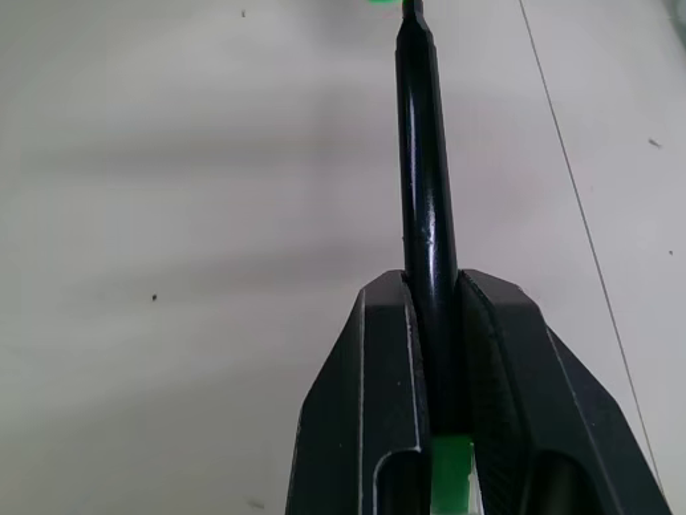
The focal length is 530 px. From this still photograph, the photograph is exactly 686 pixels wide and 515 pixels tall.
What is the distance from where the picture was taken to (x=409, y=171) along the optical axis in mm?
100

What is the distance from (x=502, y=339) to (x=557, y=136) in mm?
289

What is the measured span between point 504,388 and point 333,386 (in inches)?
0.84

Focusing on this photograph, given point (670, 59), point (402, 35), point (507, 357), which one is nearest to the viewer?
point (507, 357)

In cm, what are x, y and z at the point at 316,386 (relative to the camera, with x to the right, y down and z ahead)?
(-0.3, 1.7, 6.8)

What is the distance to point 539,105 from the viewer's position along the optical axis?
1.044 ft

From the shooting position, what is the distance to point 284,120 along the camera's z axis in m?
0.219

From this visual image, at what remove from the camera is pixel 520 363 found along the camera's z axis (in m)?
0.065

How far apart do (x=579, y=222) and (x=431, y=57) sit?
238mm

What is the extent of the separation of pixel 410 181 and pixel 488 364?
42 mm

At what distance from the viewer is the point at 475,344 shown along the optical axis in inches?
3.05

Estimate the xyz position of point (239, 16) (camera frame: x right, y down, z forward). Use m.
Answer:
(-0.044, -0.104, 0.224)

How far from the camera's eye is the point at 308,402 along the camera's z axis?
0.220 feet

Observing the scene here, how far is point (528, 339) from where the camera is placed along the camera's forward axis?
6.9 cm

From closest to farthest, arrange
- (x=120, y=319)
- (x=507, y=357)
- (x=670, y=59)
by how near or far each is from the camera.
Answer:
(x=507, y=357) → (x=120, y=319) → (x=670, y=59)

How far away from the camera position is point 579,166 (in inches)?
12.74

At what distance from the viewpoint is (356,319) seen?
0.075m

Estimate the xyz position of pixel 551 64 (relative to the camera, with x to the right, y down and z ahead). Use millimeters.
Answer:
(137, -127, 337)

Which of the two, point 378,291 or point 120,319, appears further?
point 120,319

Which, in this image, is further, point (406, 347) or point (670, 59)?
point (670, 59)

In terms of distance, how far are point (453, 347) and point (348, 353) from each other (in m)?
0.023

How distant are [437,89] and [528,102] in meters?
0.235
